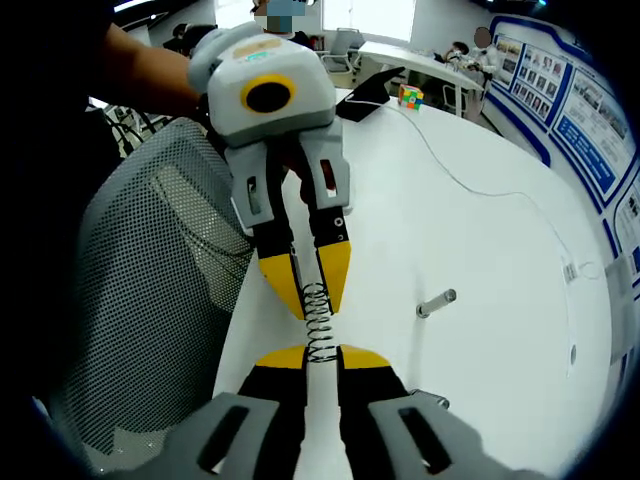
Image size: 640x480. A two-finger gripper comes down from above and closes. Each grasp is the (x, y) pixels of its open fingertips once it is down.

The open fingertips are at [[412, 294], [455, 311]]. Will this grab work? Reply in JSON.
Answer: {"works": true}

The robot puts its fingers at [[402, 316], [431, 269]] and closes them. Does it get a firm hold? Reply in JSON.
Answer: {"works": false, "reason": "slips"}

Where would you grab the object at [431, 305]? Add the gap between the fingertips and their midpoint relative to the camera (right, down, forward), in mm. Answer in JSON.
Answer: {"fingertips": [[421, 330], [447, 281]], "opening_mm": 59, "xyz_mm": [105, 55, 173]}

